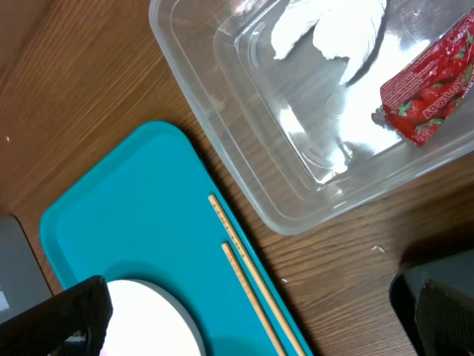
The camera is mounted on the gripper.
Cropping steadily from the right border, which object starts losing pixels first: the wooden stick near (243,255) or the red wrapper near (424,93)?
The red wrapper.
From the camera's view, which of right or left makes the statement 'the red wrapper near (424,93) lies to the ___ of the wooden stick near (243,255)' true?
Right.
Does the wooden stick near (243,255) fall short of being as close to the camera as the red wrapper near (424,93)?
Yes.
